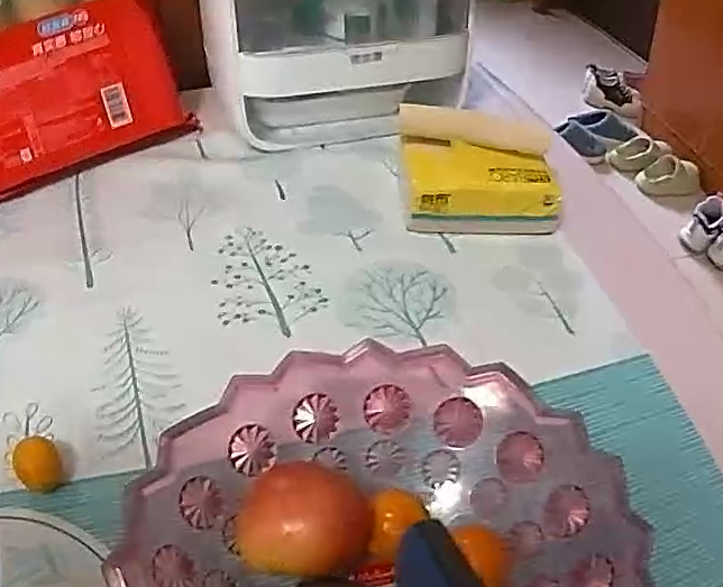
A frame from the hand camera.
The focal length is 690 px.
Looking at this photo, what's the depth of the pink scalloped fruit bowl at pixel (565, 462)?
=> roughly 36.7 cm
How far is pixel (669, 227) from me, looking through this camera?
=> roughly 188.5 cm
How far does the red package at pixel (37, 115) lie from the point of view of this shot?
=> roughly 57.5 cm
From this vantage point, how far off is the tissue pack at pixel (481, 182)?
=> roughly 56.5 cm
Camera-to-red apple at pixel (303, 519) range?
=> roughly 31.8 cm
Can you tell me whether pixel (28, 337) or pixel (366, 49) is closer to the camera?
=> pixel (28, 337)
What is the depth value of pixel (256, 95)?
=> roughly 60.8 cm
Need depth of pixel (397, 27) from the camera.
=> roughly 62.2 cm
